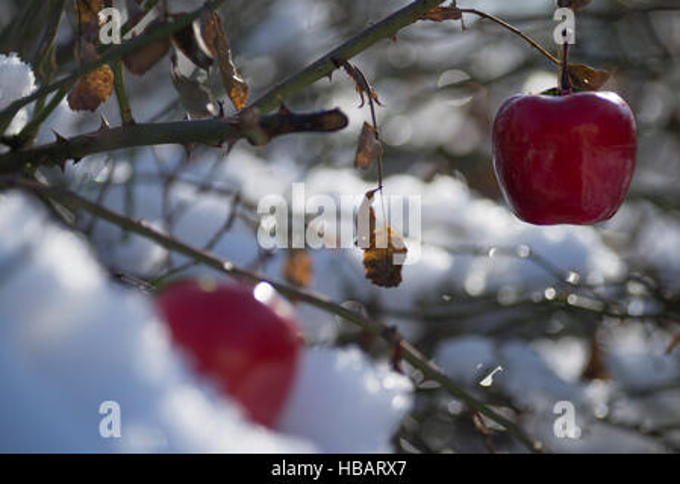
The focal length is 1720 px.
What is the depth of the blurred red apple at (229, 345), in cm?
57.9
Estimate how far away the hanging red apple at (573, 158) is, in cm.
59.8
